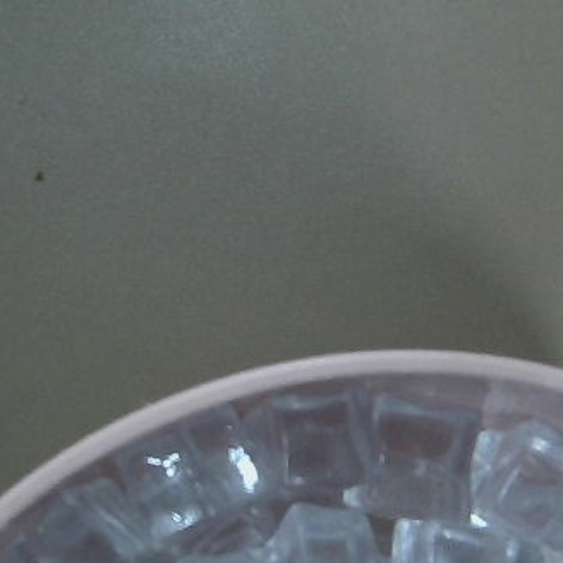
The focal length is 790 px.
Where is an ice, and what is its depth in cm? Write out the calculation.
Pixel: (538, 481)
Opposite edges: (507, 530), (560, 434)
Size in the image = √((560 − 507)² + (530 − 434)²) = 110 px
Physical size ≈ 2.4 cm
Distance = focal length × physical size / size in the image = 790 × 2.4 / 110 = 17.2 cm
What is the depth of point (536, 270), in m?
0.222
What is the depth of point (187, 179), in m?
0.215
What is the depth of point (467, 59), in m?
0.218
